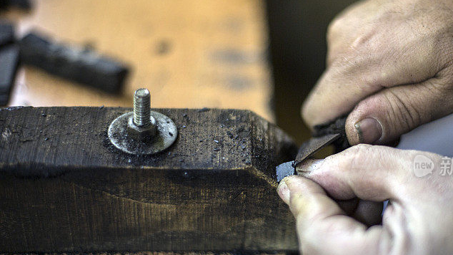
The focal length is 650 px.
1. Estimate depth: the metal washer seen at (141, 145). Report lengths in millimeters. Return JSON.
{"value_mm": 271}
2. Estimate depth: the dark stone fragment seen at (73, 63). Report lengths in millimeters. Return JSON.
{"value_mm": 363}
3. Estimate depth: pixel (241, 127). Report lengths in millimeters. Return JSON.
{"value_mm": 285}
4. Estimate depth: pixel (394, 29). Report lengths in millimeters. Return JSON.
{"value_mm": 312}
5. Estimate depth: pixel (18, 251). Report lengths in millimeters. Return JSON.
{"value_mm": 291}
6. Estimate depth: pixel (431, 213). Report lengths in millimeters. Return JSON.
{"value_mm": 244}
